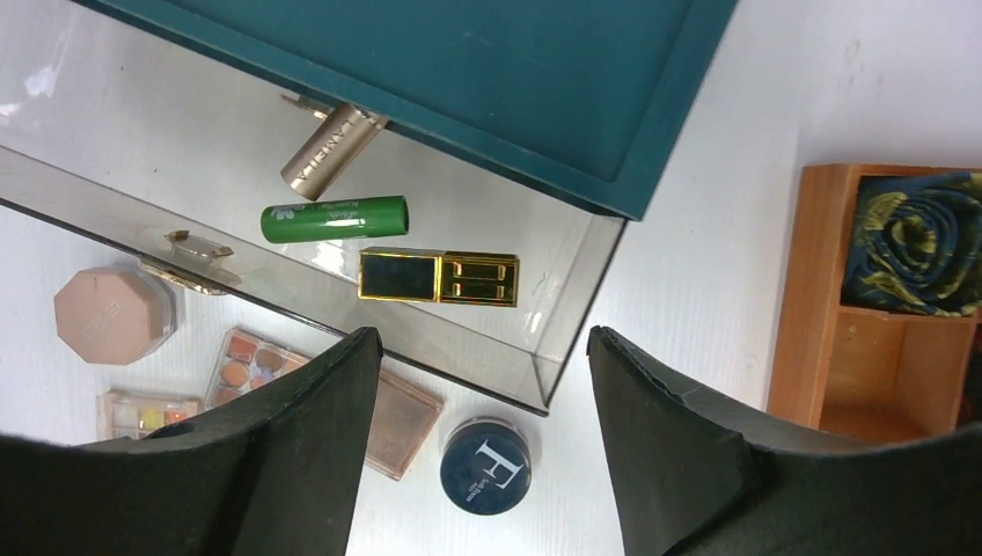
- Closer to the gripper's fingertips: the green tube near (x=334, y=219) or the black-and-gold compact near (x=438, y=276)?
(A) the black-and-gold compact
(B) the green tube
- (A) the black-and-gold compact
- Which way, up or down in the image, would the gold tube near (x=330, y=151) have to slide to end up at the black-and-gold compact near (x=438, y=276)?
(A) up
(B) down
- (B) down
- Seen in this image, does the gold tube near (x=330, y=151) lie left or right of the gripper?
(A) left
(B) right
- (A) left
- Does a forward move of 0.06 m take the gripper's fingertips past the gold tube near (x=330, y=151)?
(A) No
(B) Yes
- (A) No
